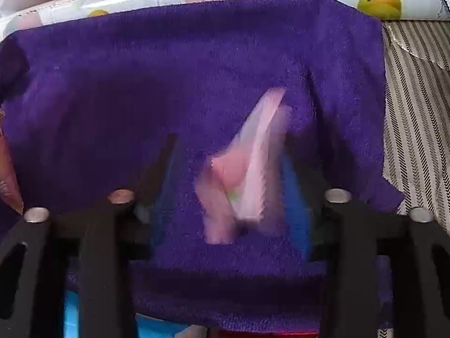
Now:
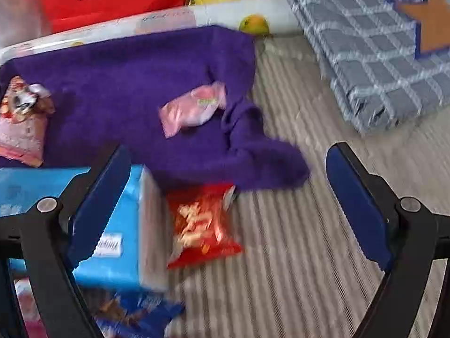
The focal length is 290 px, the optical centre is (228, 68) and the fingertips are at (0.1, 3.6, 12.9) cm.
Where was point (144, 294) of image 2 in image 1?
out of view
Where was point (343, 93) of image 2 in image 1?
out of view
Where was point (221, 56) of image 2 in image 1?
[331, 54]
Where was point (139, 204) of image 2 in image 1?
out of view
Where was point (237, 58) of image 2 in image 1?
[359, 62]
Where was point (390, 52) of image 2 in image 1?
out of view
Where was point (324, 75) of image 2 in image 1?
out of view
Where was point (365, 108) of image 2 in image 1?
out of view
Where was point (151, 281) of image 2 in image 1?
out of view
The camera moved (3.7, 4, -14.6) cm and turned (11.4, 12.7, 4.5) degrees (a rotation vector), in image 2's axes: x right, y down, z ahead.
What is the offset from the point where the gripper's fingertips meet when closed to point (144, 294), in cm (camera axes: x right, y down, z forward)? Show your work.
Match in image 1: out of view, so can't triangulate
Depth ~ 14.5 cm
Right of the camera ~ -5.6 cm
Down from the camera ~ 15.3 cm
From the fingertips = (right, down, depth) - fingertips = (-5.6, 15.3, 14.5) - (0.1, 3.6, 12.9) = (-5.7, 11.7, 1.6) cm
Would closing now pinch that exact spot? no
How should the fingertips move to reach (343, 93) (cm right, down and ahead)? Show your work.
Match in image 1: out of view, so can't triangulate
Depth ~ 28.0 cm
Right of the camera ~ 11.9 cm
Down from the camera ~ 2.6 cm
From the fingertips = (right, down, depth) - fingertips = (11.9, 2.6, 28.0) - (0.1, 3.6, 12.9) = (11.8, -1.0, 15.1) cm
Would closing now pinch that exact spot? no
